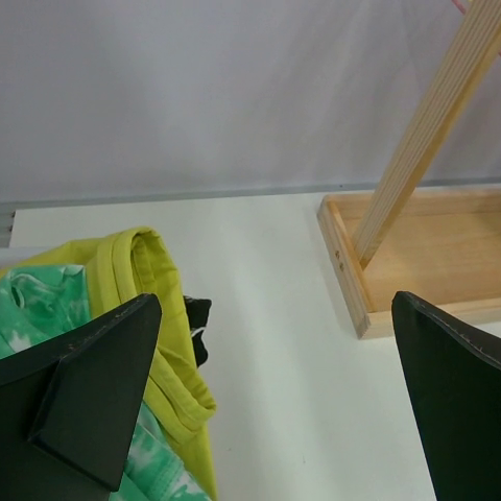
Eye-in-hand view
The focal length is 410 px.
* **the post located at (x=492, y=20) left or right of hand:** right
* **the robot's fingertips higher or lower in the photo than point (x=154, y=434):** higher
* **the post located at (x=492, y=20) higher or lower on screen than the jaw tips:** higher
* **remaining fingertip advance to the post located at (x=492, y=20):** 27 cm
